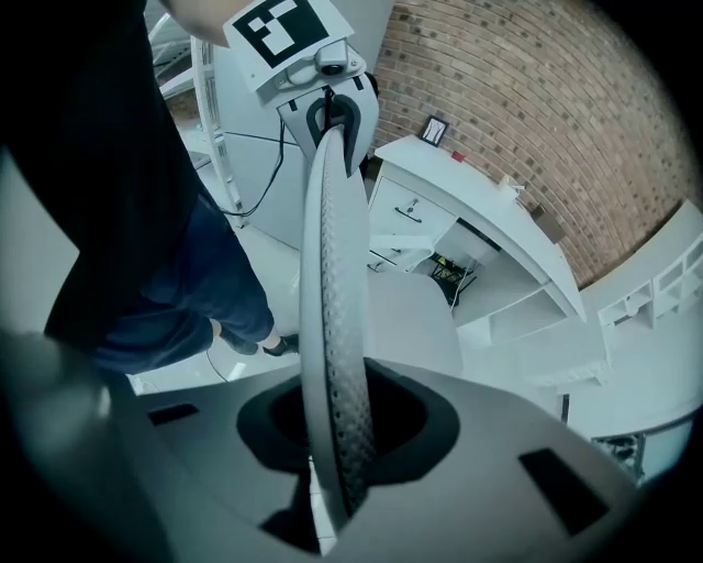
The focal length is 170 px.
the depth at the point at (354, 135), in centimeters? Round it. About 14 cm from the camera.
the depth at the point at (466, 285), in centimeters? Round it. About 107 cm from the camera.
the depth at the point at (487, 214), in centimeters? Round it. About 42 cm from the camera.
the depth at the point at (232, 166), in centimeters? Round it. About 67 cm from the camera.
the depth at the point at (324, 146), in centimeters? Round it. About 12 cm from the camera.
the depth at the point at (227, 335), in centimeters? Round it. About 64 cm from the camera.
